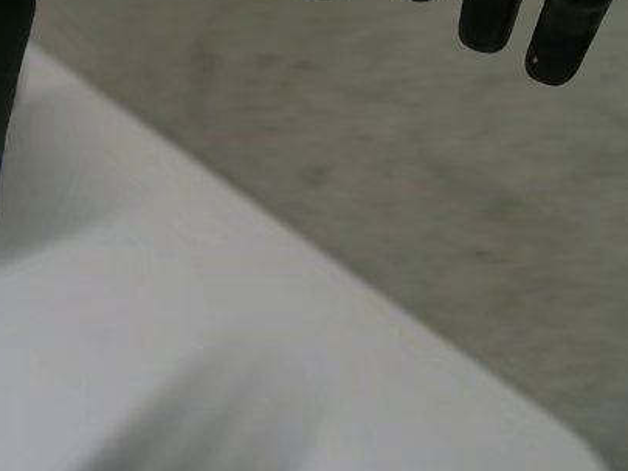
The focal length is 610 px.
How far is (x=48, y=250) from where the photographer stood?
439 mm

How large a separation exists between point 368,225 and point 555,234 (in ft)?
0.65

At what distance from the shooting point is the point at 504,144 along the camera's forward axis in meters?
0.63

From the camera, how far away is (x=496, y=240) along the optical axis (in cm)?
66.2

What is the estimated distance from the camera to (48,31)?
0.74 m

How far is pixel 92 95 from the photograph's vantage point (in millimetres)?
722

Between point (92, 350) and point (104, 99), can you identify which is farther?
point (104, 99)

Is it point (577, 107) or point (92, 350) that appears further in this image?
point (577, 107)

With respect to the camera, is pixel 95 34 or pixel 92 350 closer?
pixel 92 350

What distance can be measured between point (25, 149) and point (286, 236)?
285mm

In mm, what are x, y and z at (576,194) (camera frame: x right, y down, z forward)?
(267, -42, 628)

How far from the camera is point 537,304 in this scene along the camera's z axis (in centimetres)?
66.9

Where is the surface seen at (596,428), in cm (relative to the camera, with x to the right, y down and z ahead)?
(31.3, 21.4, 68.8)

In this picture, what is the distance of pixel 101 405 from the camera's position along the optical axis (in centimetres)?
35.3

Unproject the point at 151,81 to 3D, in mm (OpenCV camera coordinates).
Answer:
(-194, -184, 718)

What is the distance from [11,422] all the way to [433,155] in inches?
18.87

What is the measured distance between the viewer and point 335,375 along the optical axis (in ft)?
1.69

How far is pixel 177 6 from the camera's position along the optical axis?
2.247 feet

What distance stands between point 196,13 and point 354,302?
369 mm

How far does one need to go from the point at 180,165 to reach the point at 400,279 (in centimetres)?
28.4

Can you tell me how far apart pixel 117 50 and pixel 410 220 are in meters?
0.40
